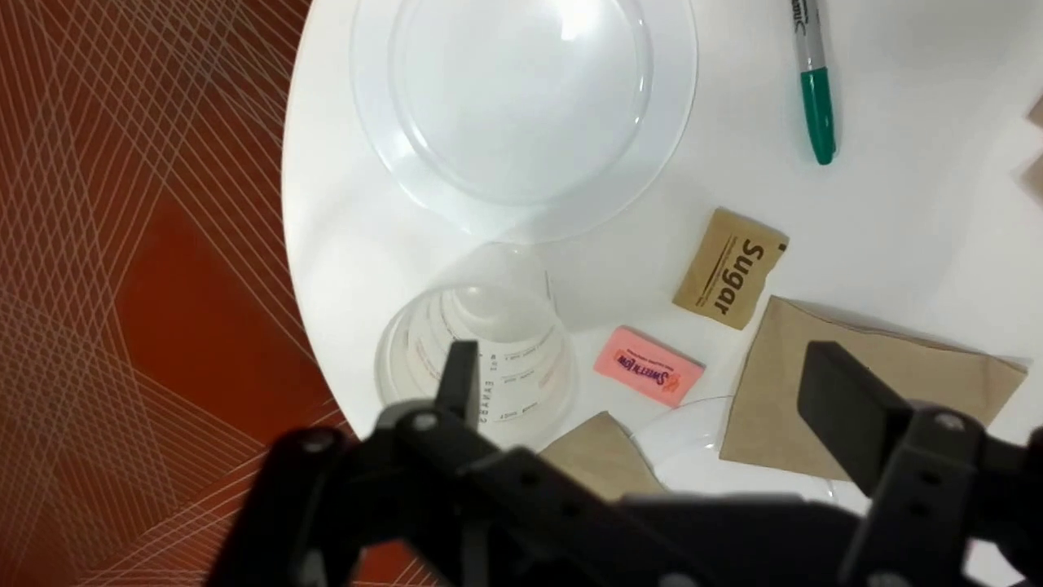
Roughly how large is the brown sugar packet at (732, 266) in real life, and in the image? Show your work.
Real size ≈ 6.2 cm
Edges: (709, 316), (754, 221)
Size in pixels = sqrt((754 - 709)^2 + (316 - 221)^2) = 105 px
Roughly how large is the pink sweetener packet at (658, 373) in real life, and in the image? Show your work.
Real size ≈ 6.1 cm
Edges: (605, 346), (689, 389)
Size in pixels = sqrt((689 - 605)^2 + (389 - 346)^2) = 94 px
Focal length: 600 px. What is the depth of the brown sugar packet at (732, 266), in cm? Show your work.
Distance from the camera = focal length * real size / size in pixels = 600 * 6.2 / 105 = 35.4 cm
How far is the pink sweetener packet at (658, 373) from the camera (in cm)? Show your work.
Distance from the camera = focal length * real size / size in pixels = 600 * 6.1 / 94 = 38.9 cm
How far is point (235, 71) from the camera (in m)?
0.595
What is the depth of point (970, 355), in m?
0.363
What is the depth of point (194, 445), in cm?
75.4
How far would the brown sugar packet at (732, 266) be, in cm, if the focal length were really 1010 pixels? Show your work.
Distance from the camera = focal length * real size / size in pixels = 1010 * 6.2 / 105 = 59.6 cm
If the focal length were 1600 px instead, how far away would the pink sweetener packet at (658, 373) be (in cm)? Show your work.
Distance from the camera = focal length * real size / size in pixels = 1600 * 6.1 / 94 = 103.8 cm
